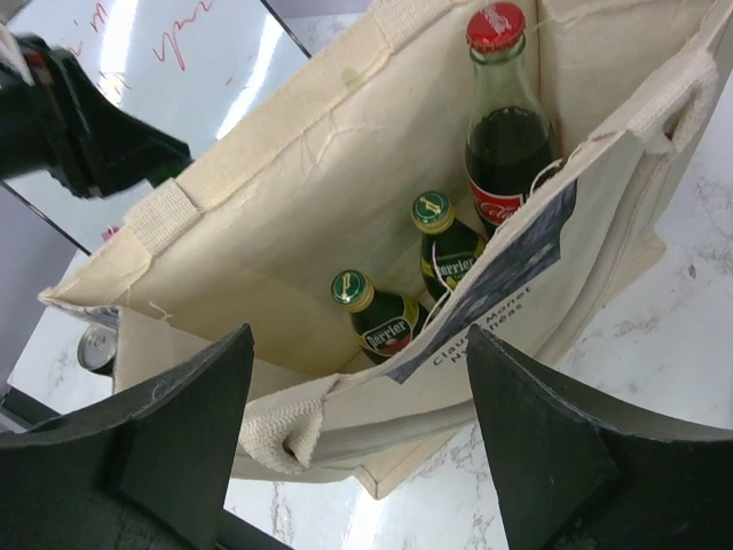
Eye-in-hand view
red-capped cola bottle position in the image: column 502, row 139
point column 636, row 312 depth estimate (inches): 16
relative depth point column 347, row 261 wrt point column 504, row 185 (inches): 3
